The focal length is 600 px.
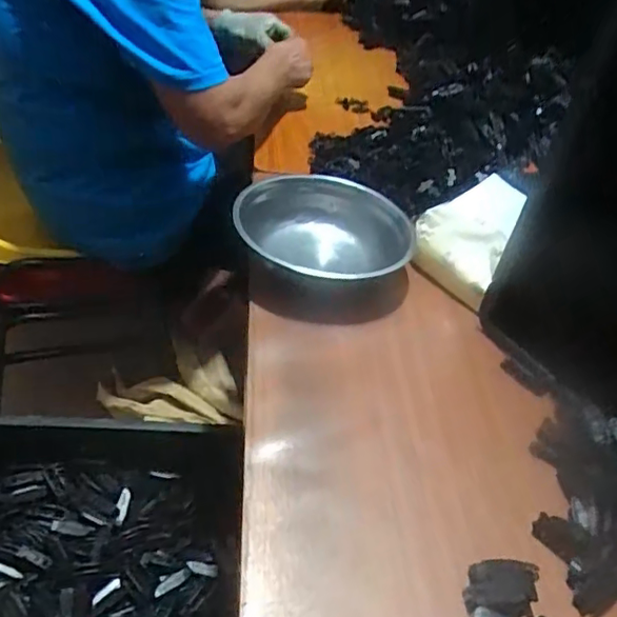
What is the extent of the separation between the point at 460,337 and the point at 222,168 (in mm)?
587

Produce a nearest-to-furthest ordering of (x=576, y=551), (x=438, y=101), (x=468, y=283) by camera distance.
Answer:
(x=576, y=551), (x=468, y=283), (x=438, y=101)

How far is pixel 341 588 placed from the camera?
0.423m

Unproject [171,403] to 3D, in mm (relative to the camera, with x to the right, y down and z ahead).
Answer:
(-247, 171, 1086)

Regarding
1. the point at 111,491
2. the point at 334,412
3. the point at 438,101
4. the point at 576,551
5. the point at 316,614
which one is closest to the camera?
the point at 316,614

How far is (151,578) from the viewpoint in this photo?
78.5cm

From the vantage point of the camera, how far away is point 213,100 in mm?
809

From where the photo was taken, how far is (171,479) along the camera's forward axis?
0.915 m

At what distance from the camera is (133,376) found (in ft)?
3.772

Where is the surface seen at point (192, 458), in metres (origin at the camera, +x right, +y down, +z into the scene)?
(-0.174, 0.224, 0.903)

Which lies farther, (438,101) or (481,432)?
(438,101)

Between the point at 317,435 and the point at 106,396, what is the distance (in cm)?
70.7

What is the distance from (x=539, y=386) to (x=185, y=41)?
2.010ft

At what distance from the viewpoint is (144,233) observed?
97.9 cm

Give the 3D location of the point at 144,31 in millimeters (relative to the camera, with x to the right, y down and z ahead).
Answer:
(-193, -327, 714)

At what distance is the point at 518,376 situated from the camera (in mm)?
632

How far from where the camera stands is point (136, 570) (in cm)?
78.7

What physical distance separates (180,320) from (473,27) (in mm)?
962

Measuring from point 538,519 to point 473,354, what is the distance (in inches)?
7.99

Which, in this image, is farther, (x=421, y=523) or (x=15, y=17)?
(x=15, y=17)

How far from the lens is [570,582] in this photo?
1.487ft

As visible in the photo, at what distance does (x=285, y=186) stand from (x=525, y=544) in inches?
19.28

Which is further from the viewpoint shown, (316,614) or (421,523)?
(421,523)
